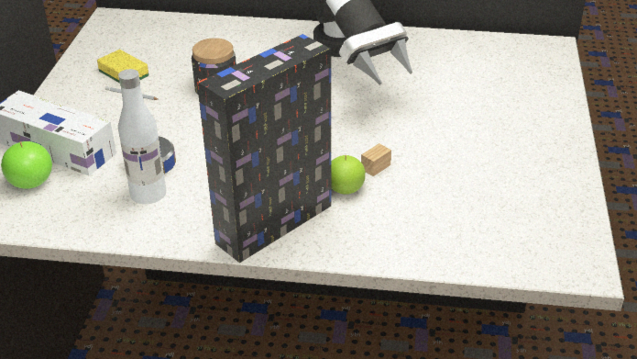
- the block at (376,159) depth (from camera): 4.9ft
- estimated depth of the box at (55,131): 4.9ft
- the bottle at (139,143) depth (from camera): 4.5ft
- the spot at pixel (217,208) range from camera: 4.3ft
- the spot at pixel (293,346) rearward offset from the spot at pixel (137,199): 3.0ft
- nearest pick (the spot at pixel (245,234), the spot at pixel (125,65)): the spot at pixel (245,234)
